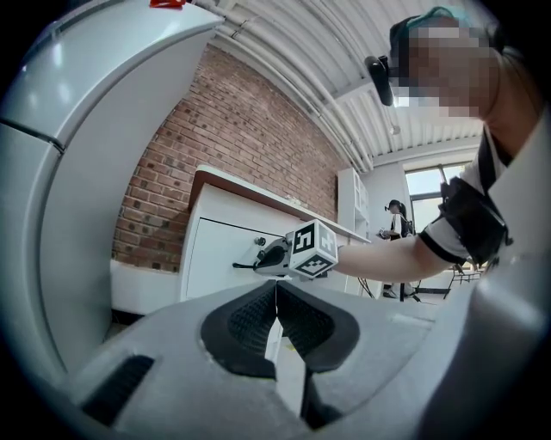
**Could you check which is nearer to the camera, the red brick wall at [199, 155] or the spot at pixel [299, 188]?**
red brick wall at [199, 155]

**please estimate depth for the spot at pixel [393, 184]
Give it in m. A rough figure will do. Number only.**
2.2

**How far is the spot at pixel [339, 183] from the spot at pixel [238, 230] (m)? A rough figure will do. Number only.**
2.0

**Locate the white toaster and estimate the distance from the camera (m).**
White toaster not visible.

